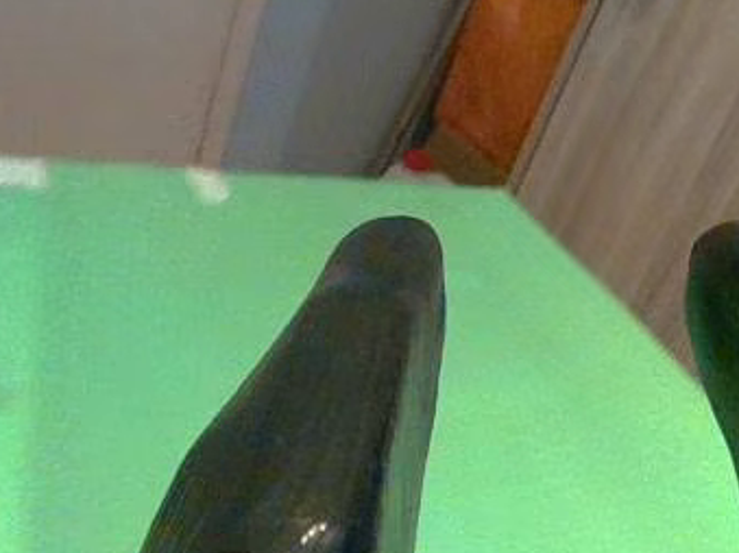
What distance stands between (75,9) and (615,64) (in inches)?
22.21

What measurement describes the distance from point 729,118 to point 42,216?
66.8cm

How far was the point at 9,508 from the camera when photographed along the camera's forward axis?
32.2 cm

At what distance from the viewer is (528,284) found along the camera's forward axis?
0.568 metres

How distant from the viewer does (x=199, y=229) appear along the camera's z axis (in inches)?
19.59

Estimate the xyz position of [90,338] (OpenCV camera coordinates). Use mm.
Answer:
(-117, 25, 404)

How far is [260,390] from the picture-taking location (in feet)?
0.226

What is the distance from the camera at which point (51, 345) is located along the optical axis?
1.296ft

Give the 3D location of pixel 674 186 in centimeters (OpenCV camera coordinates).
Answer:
(32.7, -9.5, 91.1)

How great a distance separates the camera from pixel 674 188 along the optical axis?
2.990ft

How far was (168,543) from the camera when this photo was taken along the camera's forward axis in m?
0.065

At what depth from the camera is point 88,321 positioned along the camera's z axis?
413 millimetres

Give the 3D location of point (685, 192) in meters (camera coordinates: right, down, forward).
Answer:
(0.336, -0.087, 0.902)

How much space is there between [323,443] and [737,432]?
1.80 inches

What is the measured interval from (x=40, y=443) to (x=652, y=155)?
737 millimetres

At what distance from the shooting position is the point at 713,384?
94 mm
